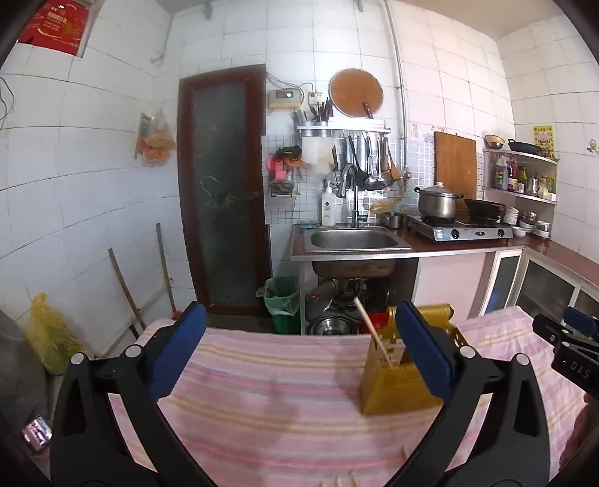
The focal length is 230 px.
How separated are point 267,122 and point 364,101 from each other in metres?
0.659

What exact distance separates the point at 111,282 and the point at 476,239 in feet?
6.922

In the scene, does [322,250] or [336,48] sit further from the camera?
[336,48]

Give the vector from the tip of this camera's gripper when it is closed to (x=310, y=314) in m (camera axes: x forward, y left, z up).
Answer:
(1.226, -0.067, -0.427)

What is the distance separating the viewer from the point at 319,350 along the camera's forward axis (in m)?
0.433

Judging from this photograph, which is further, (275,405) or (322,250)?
(322,250)

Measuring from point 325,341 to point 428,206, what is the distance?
102.6 centimetres

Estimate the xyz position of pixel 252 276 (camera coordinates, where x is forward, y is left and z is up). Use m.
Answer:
(1.676, 0.349, -0.279)

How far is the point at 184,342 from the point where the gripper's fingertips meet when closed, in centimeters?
6.9

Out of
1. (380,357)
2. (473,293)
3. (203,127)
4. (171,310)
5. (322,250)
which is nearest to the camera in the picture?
(380,357)

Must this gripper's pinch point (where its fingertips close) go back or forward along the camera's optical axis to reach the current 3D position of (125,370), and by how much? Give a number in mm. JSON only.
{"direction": "back", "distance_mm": 79}

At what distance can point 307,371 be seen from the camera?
0.380m

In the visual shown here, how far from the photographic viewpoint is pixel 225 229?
159.0 centimetres

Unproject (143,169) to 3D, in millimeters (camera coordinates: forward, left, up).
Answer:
(1335, 1122, 493)

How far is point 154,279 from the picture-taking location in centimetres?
147.6

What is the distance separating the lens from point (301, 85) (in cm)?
127.7

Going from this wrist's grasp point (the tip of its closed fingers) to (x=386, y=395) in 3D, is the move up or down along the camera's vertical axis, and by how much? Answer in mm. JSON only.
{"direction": "down", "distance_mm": 185}

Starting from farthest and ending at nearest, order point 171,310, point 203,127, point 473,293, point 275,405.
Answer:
point 171,310
point 203,127
point 473,293
point 275,405

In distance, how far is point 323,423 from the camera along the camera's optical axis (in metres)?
0.268

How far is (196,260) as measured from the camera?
1.651 meters

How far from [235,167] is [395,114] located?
1151 mm

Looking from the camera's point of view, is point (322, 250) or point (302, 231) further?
point (302, 231)

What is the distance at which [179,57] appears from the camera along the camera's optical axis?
1.182 metres

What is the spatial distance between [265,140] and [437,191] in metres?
1.085

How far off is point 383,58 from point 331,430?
1912mm

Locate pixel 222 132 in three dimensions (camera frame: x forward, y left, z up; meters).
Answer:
(1.392, 0.526, 0.723)

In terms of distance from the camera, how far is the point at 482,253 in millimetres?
1044
